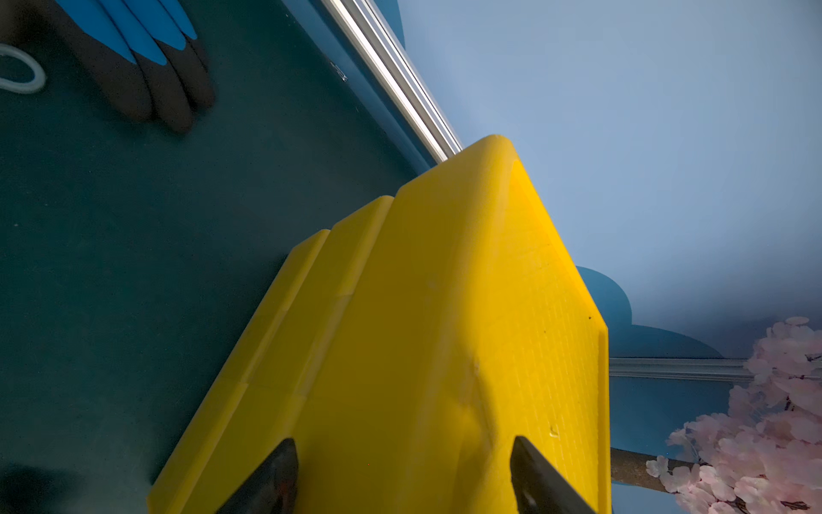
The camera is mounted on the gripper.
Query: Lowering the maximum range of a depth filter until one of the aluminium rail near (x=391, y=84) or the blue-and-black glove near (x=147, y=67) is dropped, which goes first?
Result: the aluminium rail
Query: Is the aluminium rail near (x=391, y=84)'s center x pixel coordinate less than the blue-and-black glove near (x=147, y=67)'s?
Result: no
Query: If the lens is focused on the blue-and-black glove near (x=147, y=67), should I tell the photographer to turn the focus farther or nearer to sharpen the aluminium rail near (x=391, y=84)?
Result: farther
